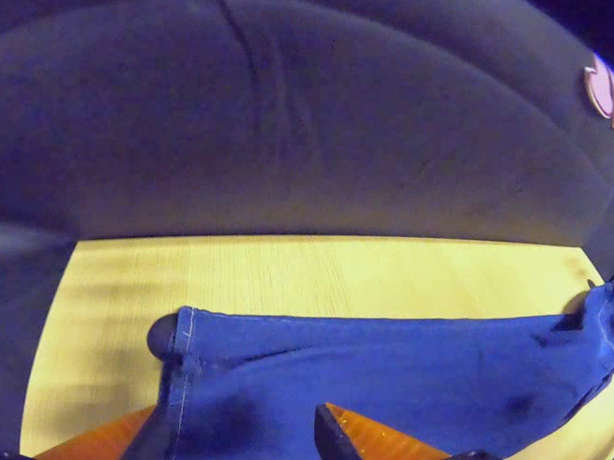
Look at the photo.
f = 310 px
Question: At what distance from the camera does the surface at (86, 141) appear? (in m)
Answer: 0.160 m.

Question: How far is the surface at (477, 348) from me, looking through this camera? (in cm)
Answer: 28.3 cm.

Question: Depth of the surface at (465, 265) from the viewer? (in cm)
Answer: 39.6 cm.

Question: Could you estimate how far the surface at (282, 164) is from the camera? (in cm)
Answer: 23.3 cm.

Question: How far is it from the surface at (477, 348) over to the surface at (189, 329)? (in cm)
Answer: 31.6 cm.

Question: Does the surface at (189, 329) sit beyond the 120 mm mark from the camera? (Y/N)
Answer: Y.

